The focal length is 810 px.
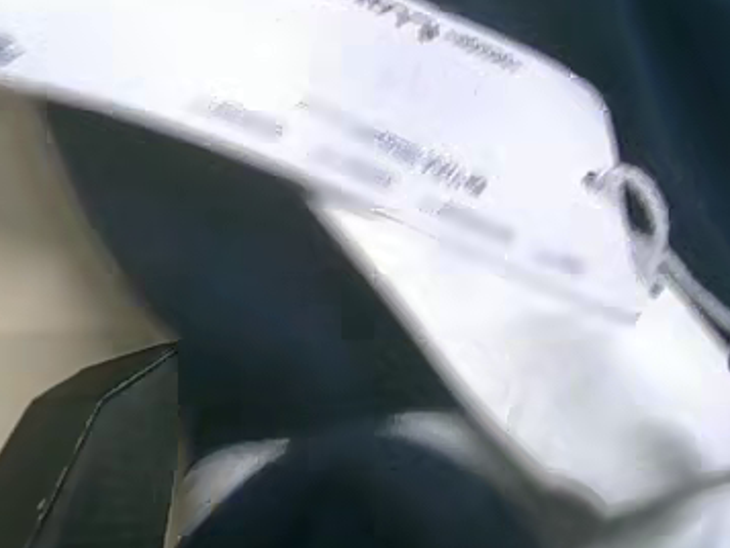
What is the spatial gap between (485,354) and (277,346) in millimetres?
27

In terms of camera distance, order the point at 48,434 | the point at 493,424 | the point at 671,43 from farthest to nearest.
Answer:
the point at 671,43
the point at 493,424
the point at 48,434

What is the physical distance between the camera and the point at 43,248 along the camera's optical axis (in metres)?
0.11

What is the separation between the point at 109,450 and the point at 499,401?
49 millimetres

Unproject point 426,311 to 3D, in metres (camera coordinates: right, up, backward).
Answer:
(0.008, -0.005, -0.105)

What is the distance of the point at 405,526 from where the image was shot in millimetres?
82

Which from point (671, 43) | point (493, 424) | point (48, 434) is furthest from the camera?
point (671, 43)

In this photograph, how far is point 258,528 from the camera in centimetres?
8.5

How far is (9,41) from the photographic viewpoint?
0.333ft

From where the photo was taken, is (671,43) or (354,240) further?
(671,43)

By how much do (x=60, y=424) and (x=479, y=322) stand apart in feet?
0.18

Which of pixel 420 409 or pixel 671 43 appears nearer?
pixel 420 409

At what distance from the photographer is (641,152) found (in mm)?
150

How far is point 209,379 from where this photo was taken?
0.10m

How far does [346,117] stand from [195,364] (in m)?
0.04

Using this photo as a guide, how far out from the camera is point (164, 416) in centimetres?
8.7

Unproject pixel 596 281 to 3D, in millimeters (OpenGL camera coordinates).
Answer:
(35, -1, -121)

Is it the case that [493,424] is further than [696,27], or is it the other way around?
[696,27]

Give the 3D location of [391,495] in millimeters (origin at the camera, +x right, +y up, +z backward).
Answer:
(3, -24, -84)

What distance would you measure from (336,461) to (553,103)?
0.08m

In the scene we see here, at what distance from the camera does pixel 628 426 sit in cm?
10.8

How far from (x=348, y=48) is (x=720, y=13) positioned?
0.09 metres

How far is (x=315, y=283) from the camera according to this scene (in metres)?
0.11
